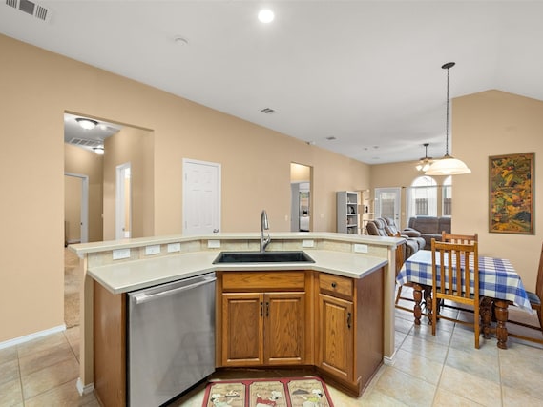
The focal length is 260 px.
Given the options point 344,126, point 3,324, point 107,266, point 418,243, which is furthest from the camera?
point 418,243

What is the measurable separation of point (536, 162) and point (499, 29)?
200 cm

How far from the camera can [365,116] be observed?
15.1 feet

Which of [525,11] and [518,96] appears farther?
[518,96]

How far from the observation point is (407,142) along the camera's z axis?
6.43 meters

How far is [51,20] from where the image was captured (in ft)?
7.18

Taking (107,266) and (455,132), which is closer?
(107,266)

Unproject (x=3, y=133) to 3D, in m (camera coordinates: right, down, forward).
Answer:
(-2.53, -0.66, 2.37)

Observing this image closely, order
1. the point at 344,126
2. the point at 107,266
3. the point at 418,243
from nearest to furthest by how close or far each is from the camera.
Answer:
the point at 107,266 → the point at 344,126 → the point at 418,243

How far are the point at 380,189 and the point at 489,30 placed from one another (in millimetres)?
7667

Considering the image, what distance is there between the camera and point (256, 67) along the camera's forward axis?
2962 mm

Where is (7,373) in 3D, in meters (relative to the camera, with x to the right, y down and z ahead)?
(-2.11, 1.35, 2.01)

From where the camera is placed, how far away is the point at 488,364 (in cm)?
221

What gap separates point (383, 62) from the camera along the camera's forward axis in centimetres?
286

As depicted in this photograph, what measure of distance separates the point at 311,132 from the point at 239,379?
189 inches

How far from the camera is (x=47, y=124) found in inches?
103

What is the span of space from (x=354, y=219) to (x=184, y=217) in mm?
5790

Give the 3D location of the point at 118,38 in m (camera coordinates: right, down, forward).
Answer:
(-1.47, -1.58, 2.43)

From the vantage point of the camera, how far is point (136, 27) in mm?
2275

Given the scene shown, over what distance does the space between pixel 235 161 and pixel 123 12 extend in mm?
2681

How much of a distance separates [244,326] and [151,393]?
686 mm

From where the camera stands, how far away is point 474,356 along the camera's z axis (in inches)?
91.1

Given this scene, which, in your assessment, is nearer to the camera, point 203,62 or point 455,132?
point 203,62
